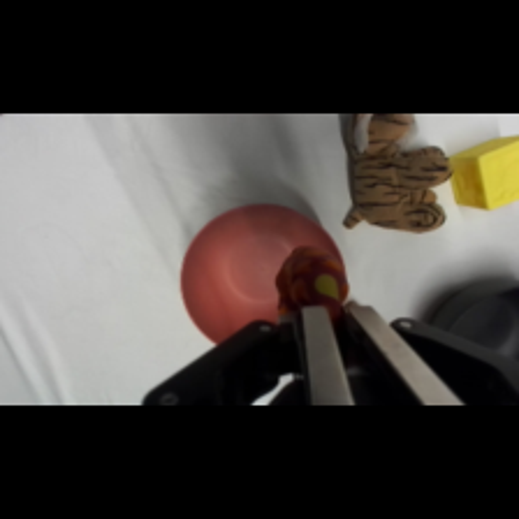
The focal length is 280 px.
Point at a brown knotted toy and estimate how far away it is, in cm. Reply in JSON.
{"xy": [390, 186], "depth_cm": 26.8}
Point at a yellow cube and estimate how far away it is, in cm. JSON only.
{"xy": [485, 174], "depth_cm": 26.9}
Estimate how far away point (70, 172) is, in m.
0.319
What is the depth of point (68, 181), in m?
0.322
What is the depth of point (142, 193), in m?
0.325
